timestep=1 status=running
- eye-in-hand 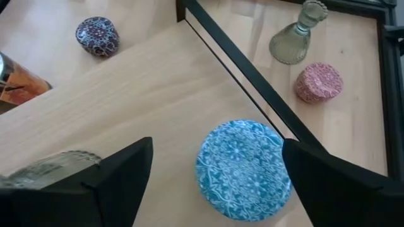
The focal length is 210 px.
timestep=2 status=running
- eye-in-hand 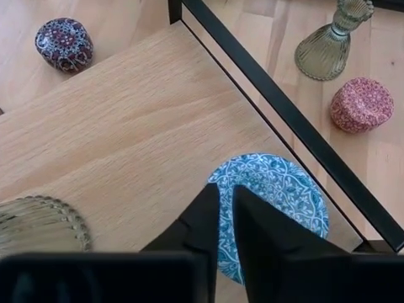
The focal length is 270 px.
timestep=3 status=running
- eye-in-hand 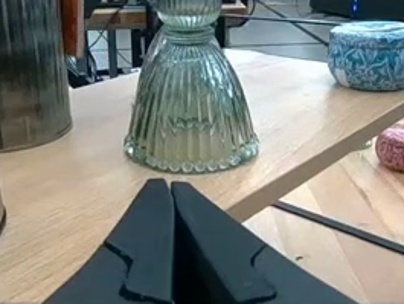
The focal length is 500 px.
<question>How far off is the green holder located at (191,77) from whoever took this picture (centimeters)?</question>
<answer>23.7 centimeters</answer>
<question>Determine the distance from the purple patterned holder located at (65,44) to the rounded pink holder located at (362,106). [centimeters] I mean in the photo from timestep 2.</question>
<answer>36.0 centimeters</answer>
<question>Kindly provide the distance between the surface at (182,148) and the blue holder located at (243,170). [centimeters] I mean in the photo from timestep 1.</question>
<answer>5.8 centimeters</answer>
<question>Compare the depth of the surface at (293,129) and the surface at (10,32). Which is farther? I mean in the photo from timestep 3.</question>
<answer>the surface at (293,129)</answer>
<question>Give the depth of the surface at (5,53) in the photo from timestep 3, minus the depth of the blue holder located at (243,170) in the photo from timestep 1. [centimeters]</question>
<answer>11.6 centimeters</answer>
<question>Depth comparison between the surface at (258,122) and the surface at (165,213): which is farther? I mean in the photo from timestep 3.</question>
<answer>the surface at (258,122)</answer>
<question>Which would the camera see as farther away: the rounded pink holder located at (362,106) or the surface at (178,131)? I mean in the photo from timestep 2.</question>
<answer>the rounded pink holder located at (362,106)</answer>
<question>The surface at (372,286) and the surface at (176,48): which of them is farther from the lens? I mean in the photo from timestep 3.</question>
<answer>the surface at (372,286)</answer>
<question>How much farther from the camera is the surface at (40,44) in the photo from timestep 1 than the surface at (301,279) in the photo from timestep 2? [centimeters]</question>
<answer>31.4 centimeters</answer>
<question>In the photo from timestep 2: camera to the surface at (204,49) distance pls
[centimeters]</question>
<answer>20.2 centimeters</answer>
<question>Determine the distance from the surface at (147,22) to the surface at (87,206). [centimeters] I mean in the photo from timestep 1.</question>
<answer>39.7 centimeters</answer>
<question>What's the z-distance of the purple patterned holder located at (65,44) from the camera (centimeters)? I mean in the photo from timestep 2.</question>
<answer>33.0 centimeters</answer>
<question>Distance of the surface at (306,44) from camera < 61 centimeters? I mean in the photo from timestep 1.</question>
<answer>yes</answer>
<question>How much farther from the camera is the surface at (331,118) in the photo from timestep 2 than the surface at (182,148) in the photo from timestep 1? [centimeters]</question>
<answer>18.4 centimeters</answer>
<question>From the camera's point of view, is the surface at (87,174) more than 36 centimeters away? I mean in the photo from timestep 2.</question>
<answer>no</answer>
